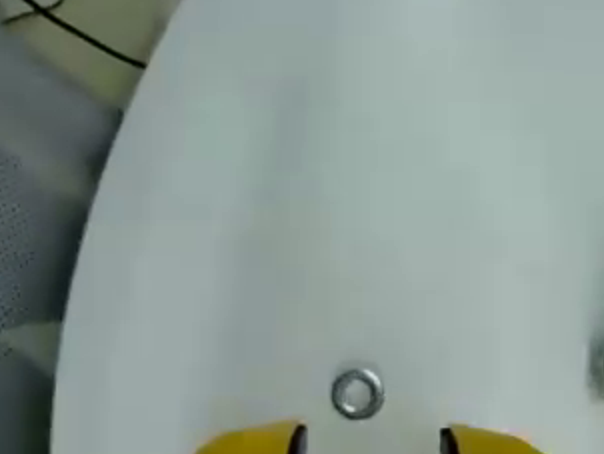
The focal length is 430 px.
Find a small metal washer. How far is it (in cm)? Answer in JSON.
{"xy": [355, 391], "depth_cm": 14.8}
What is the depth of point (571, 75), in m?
0.20
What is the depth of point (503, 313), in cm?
15.6
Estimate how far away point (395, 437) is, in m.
0.14
